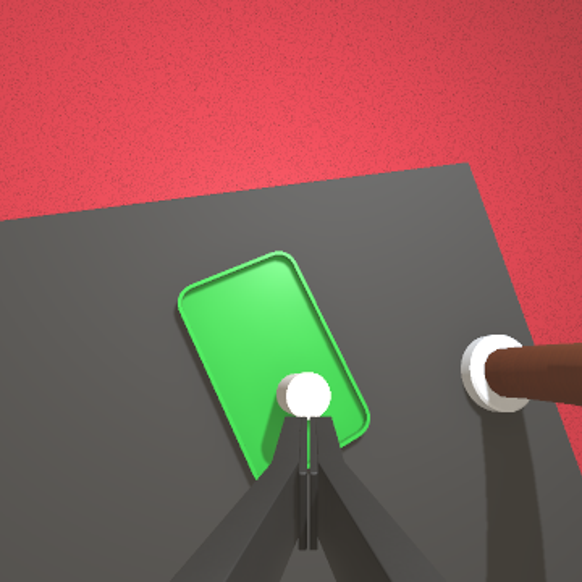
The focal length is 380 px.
<question>What is the remaining forward travel for the fingers to reach the cylinder?
[a] 138 mm
[b] 196 mm
[c] 393 mm
[d] 277 mm</question>
<answer>b</answer>
<question>Before grasping the tray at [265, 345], does the gripper need to go left?
[a] No
[b] Yes</question>
<answer>b</answer>
<question>Estimate how far the cylinder sits to the left or right of the gripper tips. Answer in mm.</question>
<answer>left 5 mm</answer>
<question>Fingertips: closer than 400 mm to the spot at [191, 498]?
[a] Yes
[b] No</question>
<answer>a</answer>
<question>Along the tool's pointing axis, how far past the tip is the tray?
[a] 522 mm
[b] 261 mm</question>
<answer>b</answer>
